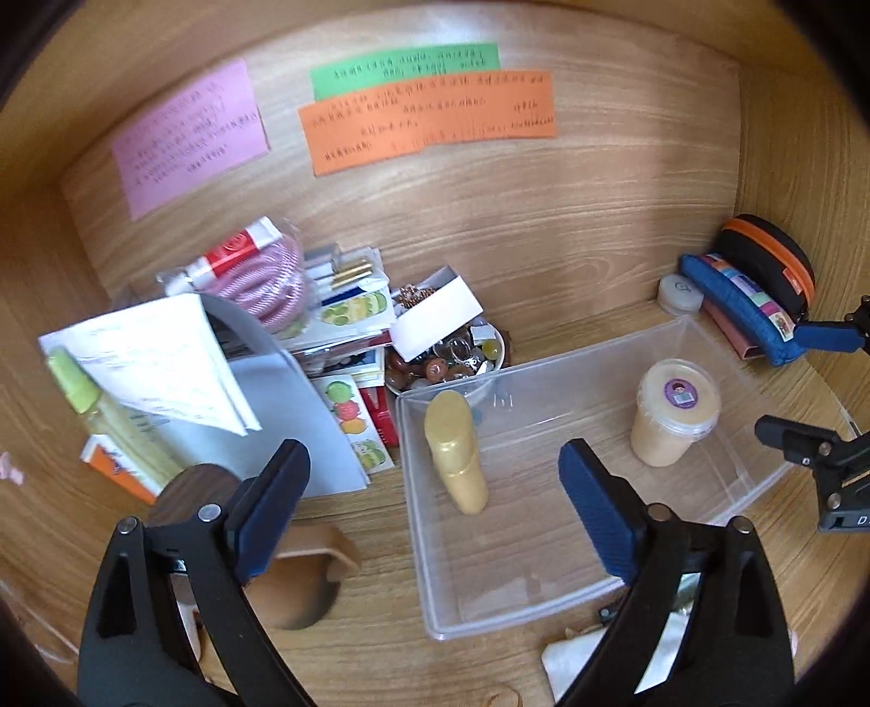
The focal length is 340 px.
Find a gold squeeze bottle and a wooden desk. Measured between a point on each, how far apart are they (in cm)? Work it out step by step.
Gold squeeze bottle: pixel (457, 451), depth ≈ 16.5 cm
Wooden desk: pixel (517, 245), depth ≈ 30.1 cm
Offset in the image plane ≈ 16.7 cm
Depth offset = 30.1 - 16.5 = 13.6 cm
Distance = √(offset in the image plane² + depth offset²) = √(16.7² + 13.6²) = 21.5 cm
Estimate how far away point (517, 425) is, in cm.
27.9
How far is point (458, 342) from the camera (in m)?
0.27
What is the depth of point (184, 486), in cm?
14.5
